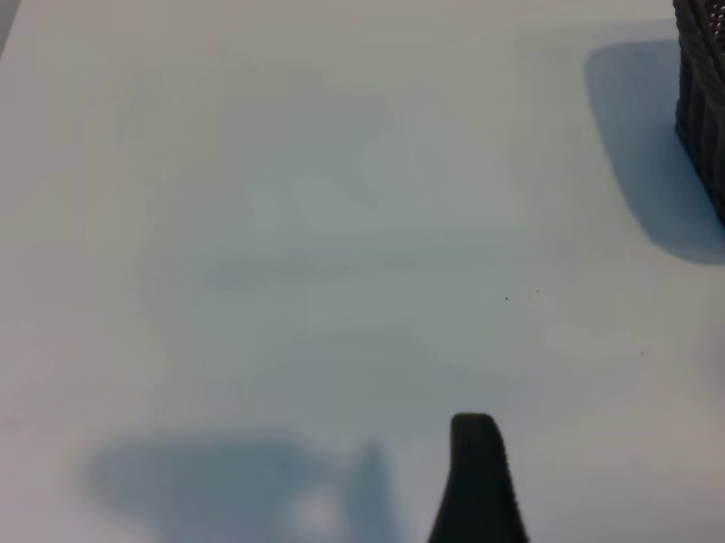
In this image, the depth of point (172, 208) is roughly 15.1 inches.
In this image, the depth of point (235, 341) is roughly 13.1 inches.
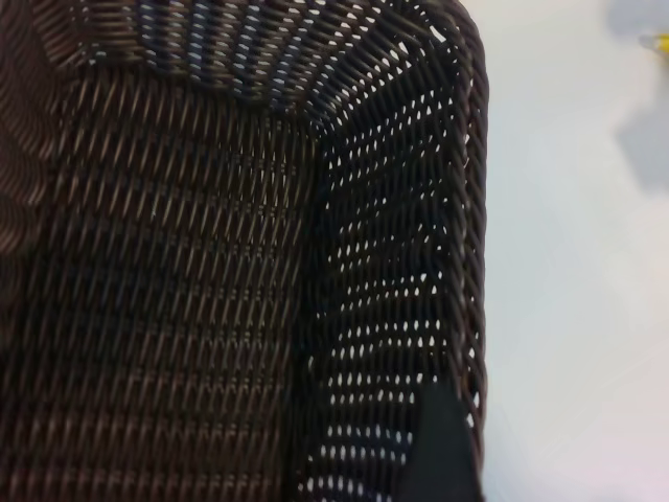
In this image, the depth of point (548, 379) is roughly 14.6 inches.
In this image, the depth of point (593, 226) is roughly 16.4 inches.
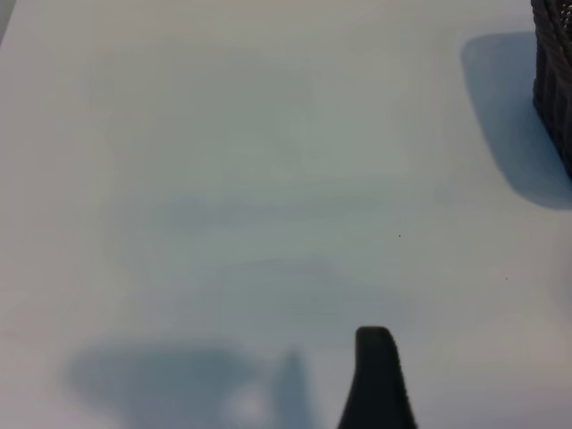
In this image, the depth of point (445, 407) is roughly 11.1 inches.
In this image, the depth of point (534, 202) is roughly 14.1 inches.
